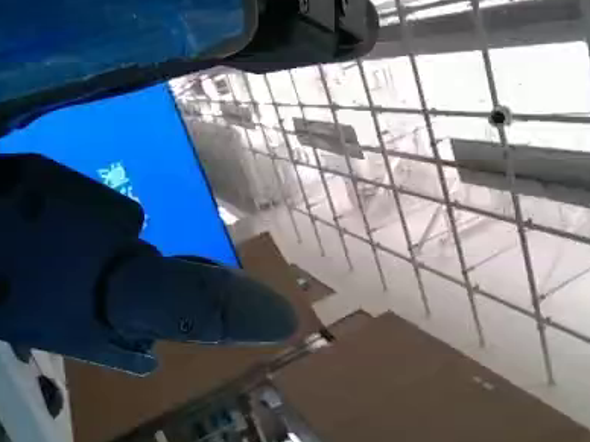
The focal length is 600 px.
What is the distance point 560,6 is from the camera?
8.085 ft

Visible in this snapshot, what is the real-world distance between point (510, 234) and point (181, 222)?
9.420 feet

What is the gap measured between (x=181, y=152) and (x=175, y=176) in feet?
0.172

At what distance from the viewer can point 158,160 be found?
1214 mm

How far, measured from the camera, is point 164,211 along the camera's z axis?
124.1 cm

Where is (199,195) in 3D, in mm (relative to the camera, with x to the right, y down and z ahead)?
(-205, -55, 1272)

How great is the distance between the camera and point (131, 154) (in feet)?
3.904

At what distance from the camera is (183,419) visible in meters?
3.291

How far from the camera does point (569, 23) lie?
8.058ft

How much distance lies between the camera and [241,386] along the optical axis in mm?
3383

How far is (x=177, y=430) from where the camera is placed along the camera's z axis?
3277 mm

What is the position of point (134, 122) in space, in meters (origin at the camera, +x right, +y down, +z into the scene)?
(-0.324, -0.199, 1.182)

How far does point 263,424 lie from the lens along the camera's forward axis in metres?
3.342

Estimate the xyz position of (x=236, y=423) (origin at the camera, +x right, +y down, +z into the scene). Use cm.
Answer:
(-33.1, 113.5, 334.5)
